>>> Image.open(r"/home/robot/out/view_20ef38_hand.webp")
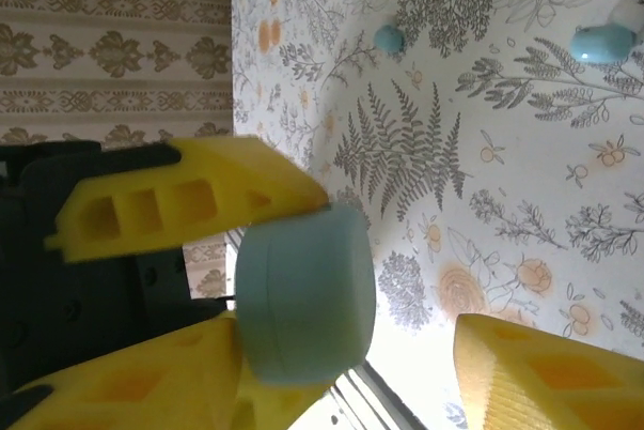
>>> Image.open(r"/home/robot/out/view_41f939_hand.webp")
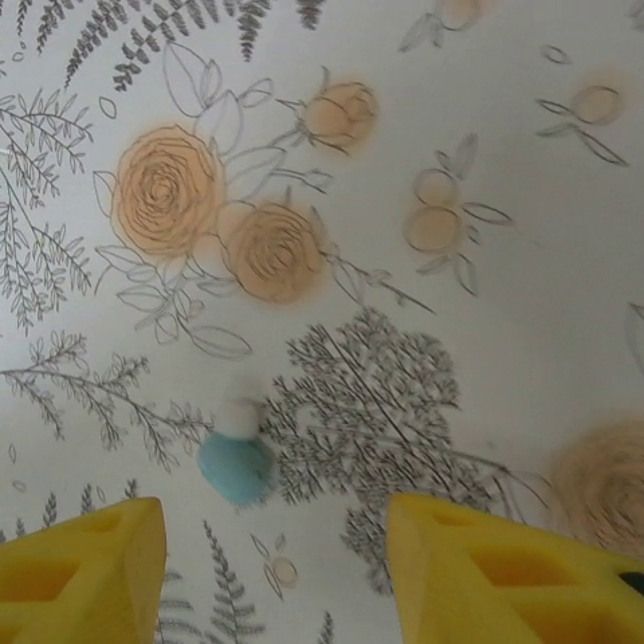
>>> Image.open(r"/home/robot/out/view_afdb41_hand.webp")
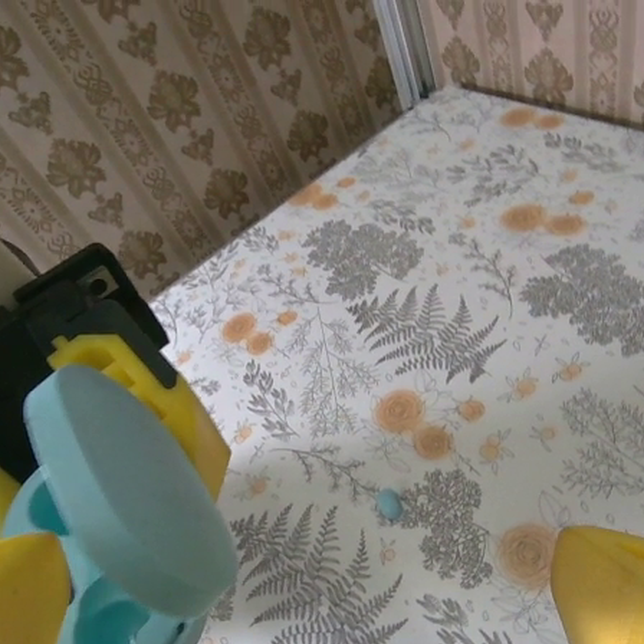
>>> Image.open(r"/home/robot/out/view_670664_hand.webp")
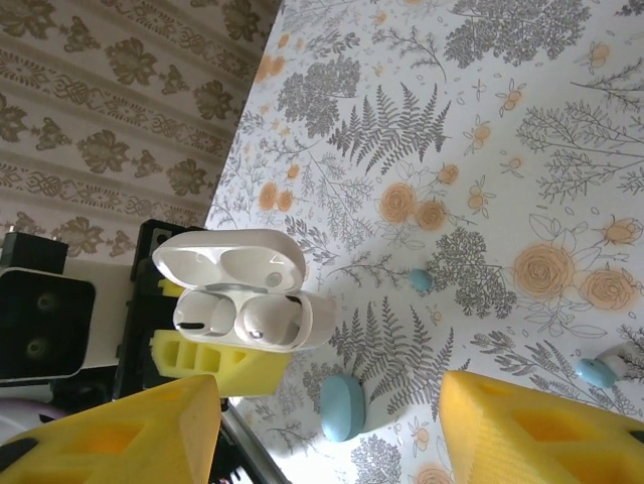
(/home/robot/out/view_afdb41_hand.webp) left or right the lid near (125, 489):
left
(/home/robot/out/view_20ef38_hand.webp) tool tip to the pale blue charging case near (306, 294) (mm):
16
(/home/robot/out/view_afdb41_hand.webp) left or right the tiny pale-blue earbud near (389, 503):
right
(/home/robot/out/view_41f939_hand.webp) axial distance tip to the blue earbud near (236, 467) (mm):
41
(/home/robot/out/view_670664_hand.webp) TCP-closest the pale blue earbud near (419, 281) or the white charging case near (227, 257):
white charging case
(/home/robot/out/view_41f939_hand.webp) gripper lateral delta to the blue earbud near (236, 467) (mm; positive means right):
-10
